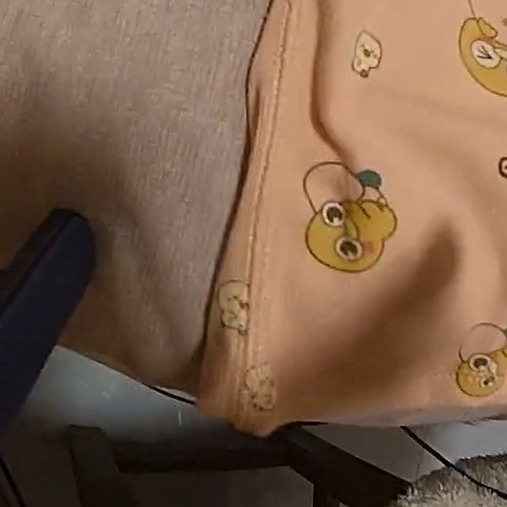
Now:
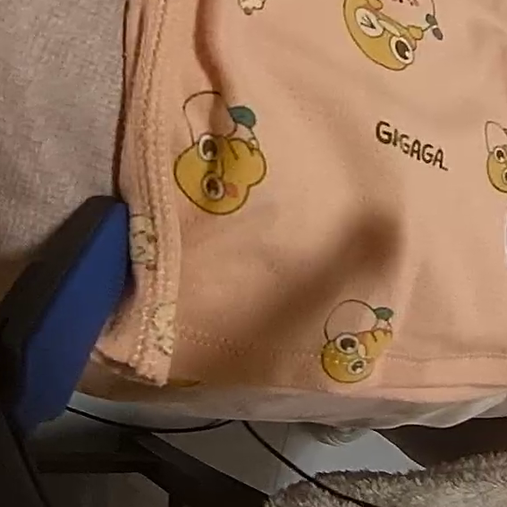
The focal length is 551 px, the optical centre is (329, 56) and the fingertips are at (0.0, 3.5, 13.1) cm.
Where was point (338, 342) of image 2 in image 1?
[471, 361]
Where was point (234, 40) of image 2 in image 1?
[353, 107]
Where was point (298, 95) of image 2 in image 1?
[420, 146]
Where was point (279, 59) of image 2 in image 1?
[399, 115]
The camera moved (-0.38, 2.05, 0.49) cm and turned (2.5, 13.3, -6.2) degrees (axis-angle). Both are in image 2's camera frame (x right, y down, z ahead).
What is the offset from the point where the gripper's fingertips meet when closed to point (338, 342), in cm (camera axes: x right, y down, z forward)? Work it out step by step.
In image 1: (471, 361)
Lens distortion: too large to triangulate
Depth by eye: about 13.2 cm
Right of the camera: about 0.2 cm
Down from the camera: about 7.6 cm
From the fingertips = (right, down, depth) - fingertips = (0.2, 7.6, 13.2) - (0.0, 3.5, 13.1) = (0.2, 4.1, 0.1) cm
Would closing now pinch that exact spot? no
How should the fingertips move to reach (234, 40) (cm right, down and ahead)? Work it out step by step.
In image 1: (353, 107)
Lens distortion: small
Without the rotation = (353, 107) rotated by (-2.5, -13.3, 6.2) degrees = (217, 128)
Parallax in y = 128 - 40 = 88 px
Pixels from centre = 128 - 56 = 72 px
Depth = (focal length * move down - pixels from centre * move ahead) / parallax = (551 * 2.05 - 72 * 0.49) / 88 = (1129.55 - 35.28) / 88 = 1094.27 / 88 = 12.4 cm
Right of the camera = (x - centre x) * depth / focal length = (234 - 329) * 12.4 / 551 = -2.1 cm
Down from the camera = (y - centre y) * depth / focal length = (40 - 56) * 12.4 / 551 = -0.4 cm
From the fingertips = (right, down, depth) - fingertips = (-2.1, -0.4, 12.4) - (0.0, 3.5, 13.1) = (-2.1, -3.9, -0.7) cm
Would closing now pinch that exact spot? no
